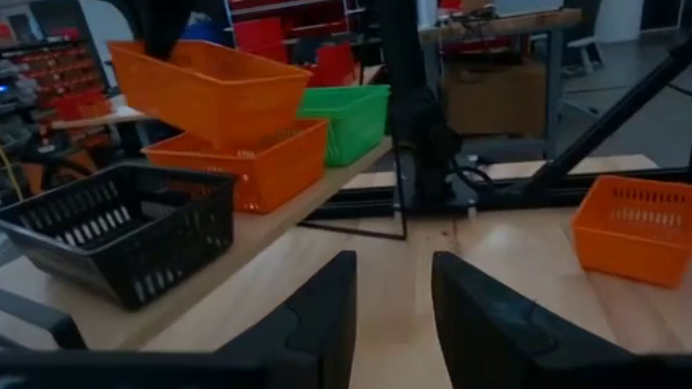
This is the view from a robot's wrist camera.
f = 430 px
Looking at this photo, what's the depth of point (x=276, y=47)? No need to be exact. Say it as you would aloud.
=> Two hundred nineteen centimetres.
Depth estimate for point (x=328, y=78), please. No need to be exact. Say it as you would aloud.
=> Two hundred fifteen centimetres.
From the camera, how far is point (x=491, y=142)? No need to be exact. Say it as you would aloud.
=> Two hundred twenty-nine centimetres.
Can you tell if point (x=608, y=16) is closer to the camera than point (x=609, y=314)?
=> No.
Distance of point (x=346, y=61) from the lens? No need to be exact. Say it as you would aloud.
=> Two hundred sixteen centimetres.
